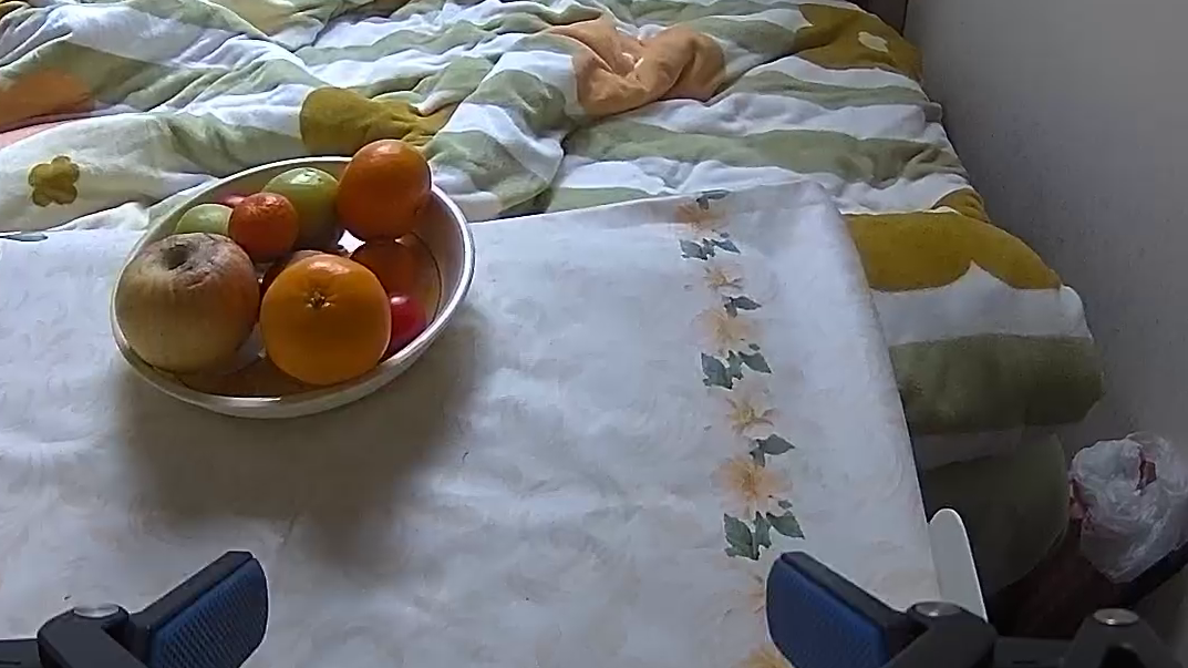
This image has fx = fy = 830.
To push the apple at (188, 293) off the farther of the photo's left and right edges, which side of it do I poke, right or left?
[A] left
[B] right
[A] left
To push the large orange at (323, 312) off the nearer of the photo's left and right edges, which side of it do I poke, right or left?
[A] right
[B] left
[A] right
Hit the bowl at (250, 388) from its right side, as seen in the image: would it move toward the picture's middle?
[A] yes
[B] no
[B] no
